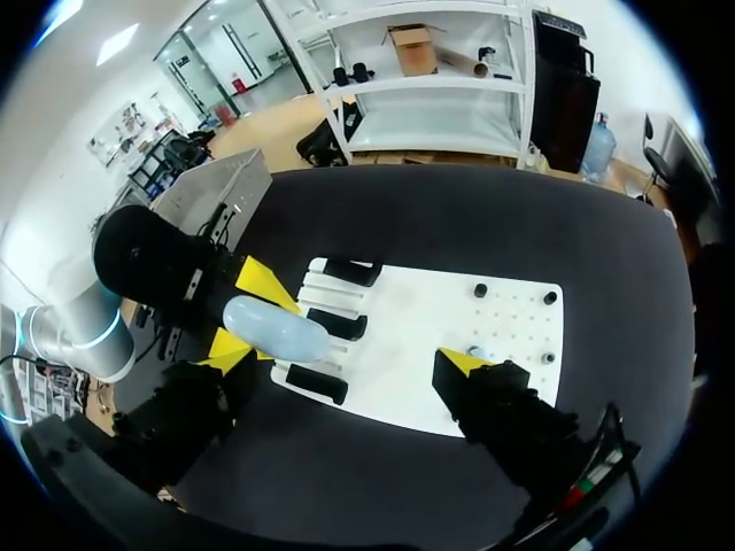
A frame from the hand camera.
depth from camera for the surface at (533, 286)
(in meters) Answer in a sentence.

The surface at (533, 286) is at a depth of 0.201 meters.

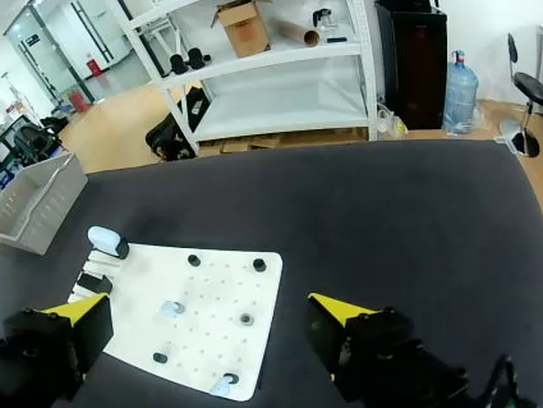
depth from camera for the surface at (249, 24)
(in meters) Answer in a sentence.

The surface at (249, 24) is at a depth of 1.070 meters.

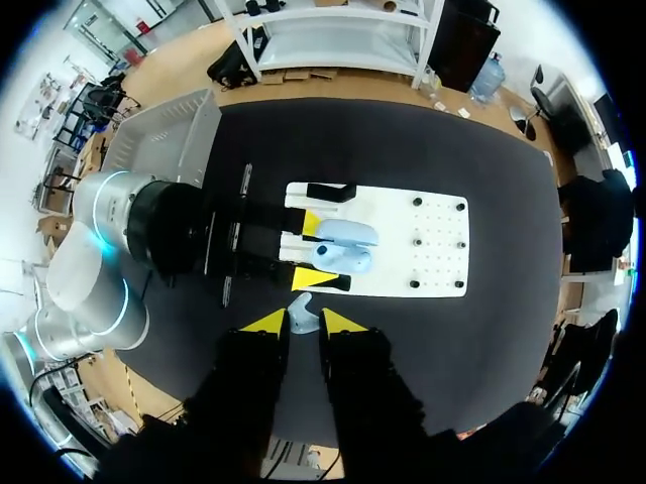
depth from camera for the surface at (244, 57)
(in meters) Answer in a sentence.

The surface at (244, 57) is at a depth of 1.065 meters.

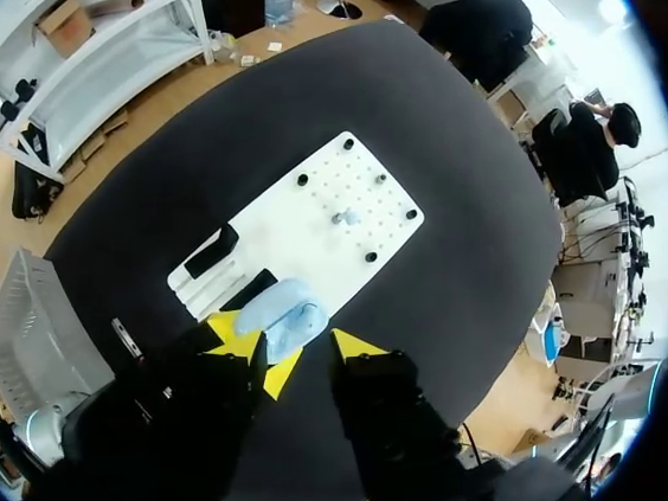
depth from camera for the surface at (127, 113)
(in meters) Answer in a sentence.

The surface at (127, 113) is at a depth of 0.833 meters.

